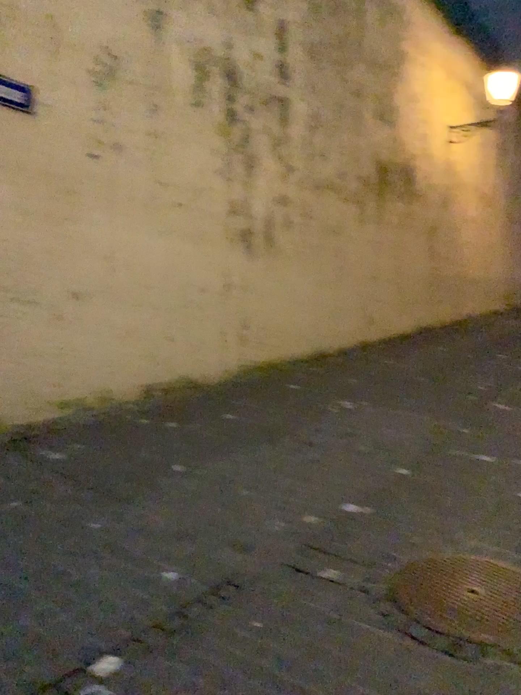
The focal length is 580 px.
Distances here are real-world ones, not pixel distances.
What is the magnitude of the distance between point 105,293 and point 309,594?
3.21 m

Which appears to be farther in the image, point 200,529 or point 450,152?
point 450,152

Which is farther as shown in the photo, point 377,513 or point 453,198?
point 453,198

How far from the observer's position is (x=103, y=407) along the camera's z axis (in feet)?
16.3

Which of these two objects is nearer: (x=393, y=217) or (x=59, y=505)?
(x=59, y=505)

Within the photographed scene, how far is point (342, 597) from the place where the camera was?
8.36ft

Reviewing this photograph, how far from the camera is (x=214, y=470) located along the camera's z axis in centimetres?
400

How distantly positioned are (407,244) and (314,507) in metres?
2.06

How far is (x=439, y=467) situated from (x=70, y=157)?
3757 millimetres

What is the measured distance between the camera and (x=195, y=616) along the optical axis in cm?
238

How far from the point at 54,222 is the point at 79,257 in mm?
335

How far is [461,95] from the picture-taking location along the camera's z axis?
14.1 feet

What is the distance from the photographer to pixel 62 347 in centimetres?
474

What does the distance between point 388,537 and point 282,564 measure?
0.66 metres

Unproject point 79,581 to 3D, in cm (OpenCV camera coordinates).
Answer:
(-81, 108, 259)

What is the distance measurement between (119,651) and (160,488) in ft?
5.07

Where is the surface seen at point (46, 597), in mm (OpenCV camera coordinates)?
(-904, 1091, 2453)

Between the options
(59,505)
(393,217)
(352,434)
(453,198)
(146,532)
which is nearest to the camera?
(146,532)

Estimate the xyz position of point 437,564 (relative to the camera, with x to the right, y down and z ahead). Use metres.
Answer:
(0.88, 1.11, 2.86)

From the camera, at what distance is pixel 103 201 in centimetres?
488

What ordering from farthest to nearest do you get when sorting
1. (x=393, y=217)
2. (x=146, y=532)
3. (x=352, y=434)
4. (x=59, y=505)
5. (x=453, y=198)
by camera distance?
(x=352, y=434) > (x=393, y=217) > (x=453, y=198) > (x=59, y=505) > (x=146, y=532)

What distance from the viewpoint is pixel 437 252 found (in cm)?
382

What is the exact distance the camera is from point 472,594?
2609 millimetres
